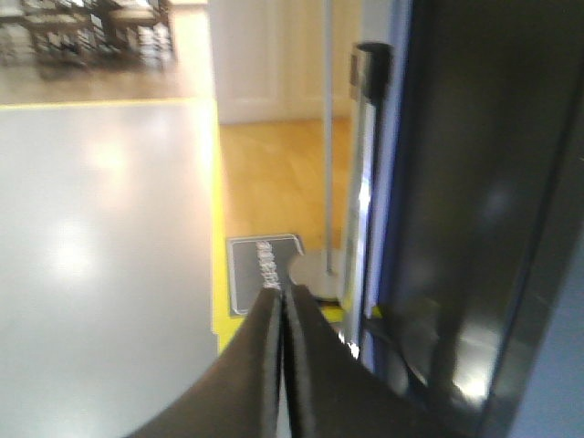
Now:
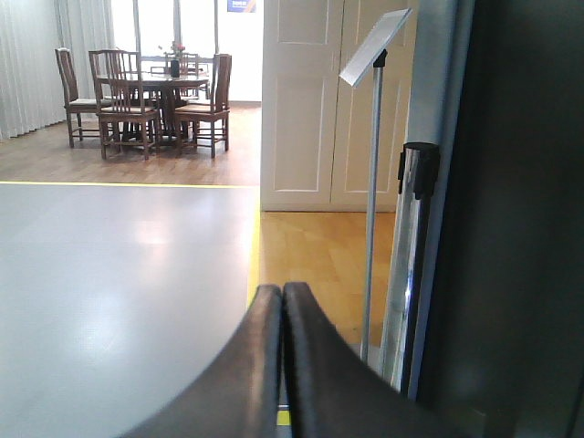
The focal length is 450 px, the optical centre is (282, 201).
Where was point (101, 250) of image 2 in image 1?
[54, 177]
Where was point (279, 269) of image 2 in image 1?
[242, 184]
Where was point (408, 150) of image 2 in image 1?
[361, 52]
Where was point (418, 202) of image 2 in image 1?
[373, 107]
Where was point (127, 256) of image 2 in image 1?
[82, 182]
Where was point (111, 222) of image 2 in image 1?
[60, 147]
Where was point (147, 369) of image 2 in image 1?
[118, 289]
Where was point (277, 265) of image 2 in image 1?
[240, 181]
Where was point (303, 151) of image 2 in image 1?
[256, 58]
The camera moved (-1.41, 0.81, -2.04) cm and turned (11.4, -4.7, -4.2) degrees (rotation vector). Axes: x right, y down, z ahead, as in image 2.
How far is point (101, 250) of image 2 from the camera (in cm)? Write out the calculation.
In image 1: (54, 177)
Lens distortion: small
With the camera's turn undone = (54, 177) rotated by (-11.4, 4.7, 4.2) degrees = (97, 251)
Shift in x = 97 - 101 = -4 px, too small to triangulate
Depth by eye ≈ 237.9 cm
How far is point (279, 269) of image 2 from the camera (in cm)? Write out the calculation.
In image 1: (242, 184)
Lens distortion: small
With the camera's turn undone = (242, 184) rotated by (-11.4, 4.7, 4.2) degrees = (277, 272)
Shift in y = 272 - 269 = 3 px, too small to triangulate
Depth by eye ≈ 215.5 cm
